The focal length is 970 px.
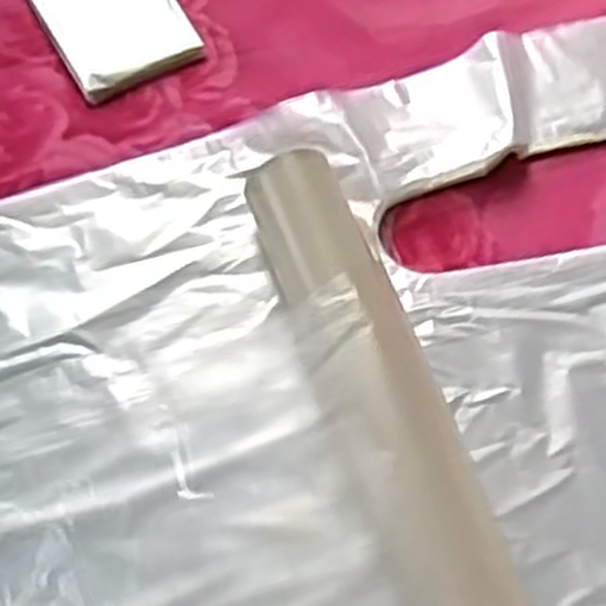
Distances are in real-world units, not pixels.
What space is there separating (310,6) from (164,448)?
0.779 ft

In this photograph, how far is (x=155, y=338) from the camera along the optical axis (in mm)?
412

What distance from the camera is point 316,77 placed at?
1.549ft

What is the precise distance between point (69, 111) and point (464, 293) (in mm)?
206

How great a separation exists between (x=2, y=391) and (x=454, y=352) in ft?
0.628

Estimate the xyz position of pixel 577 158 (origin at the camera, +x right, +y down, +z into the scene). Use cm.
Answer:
(12.6, -6.6, 45.8)

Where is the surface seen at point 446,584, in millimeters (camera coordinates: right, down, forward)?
(52, 102, 344)

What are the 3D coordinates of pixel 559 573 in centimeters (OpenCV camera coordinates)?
(9.9, 10.5, 36.9)

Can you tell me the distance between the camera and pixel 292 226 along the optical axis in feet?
1.332

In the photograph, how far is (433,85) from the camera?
46.2 cm

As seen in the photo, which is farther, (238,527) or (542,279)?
(542,279)

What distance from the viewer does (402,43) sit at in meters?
0.483

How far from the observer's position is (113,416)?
39.4cm

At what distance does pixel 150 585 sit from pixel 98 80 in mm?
244

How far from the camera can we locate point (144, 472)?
1.239 feet

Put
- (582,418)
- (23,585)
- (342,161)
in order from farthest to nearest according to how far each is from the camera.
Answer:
(342,161), (582,418), (23,585)

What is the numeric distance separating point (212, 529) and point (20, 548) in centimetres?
7.6

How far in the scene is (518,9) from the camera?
49.5cm

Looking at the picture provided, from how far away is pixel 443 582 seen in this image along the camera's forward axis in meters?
0.344

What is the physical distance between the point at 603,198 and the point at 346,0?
160 millimetres

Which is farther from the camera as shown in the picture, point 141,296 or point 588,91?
point 588,91

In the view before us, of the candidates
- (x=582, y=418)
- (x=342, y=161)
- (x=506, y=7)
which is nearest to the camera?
(x=582, y=418)
